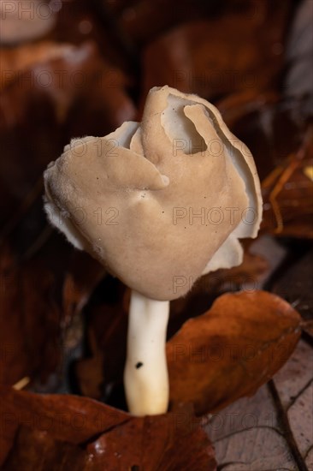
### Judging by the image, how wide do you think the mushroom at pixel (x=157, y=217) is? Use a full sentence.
The estimated width of the mushroom at pixel (x=157, y=217) is 4.8 centimeters.

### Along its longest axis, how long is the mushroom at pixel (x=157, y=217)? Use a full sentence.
From one end to the other, the mushroom at pixel (x=157, y=217) is roughly 7.4 centimeters.

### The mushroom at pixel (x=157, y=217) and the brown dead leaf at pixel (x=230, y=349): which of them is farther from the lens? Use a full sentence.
In this photo, of the mushroom at pixel (x=157, y=217) and the brown dead leaf at pixel (x=230, y=349), the more distant one is the brown dead leaf.

